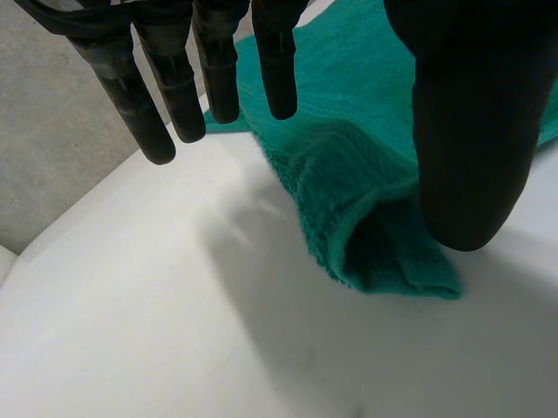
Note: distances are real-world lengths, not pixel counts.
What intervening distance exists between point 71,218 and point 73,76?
0.724 ft

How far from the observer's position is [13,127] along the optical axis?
0.519 metres

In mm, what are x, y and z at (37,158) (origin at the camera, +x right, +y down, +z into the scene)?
(-388, -85, 545)

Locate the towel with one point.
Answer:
(365, 192)

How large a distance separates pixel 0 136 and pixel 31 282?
266mm

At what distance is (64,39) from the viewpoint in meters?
0.507

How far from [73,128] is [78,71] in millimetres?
88

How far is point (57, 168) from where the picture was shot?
560mm

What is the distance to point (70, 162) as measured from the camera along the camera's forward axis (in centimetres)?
56.5

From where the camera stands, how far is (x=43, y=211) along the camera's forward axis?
0.573m

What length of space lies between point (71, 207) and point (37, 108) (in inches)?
6.39

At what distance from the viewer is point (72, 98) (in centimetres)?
53.6

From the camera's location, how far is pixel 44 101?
522 mm

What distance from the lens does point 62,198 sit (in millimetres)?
578

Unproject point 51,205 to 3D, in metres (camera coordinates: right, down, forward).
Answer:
(-0.387, -0.012, 0.574)
